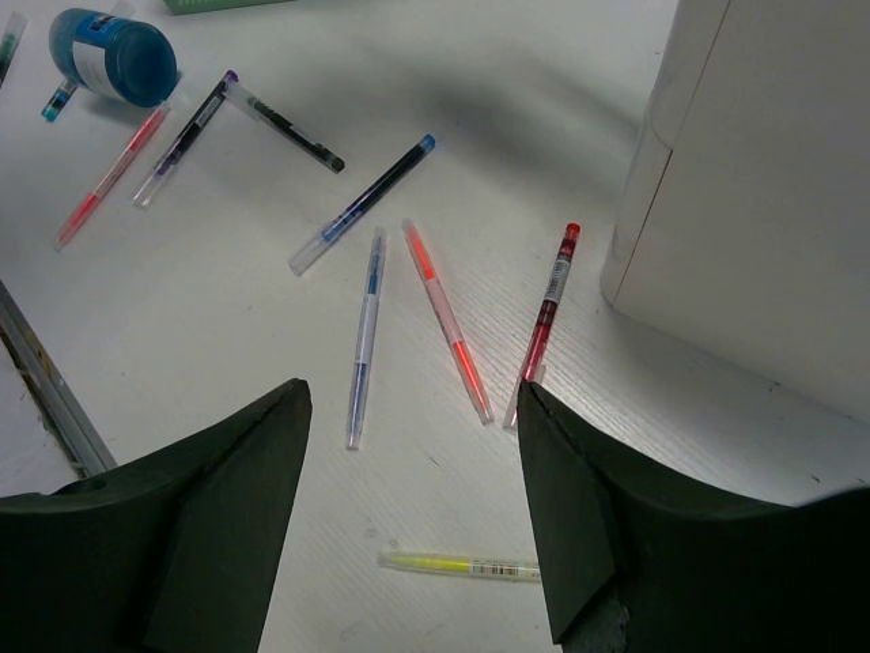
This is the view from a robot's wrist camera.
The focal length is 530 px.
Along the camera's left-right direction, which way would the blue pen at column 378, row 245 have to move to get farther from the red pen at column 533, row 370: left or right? left
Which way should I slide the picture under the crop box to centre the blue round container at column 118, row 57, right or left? right
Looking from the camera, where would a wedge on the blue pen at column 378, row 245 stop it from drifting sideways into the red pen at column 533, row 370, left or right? right
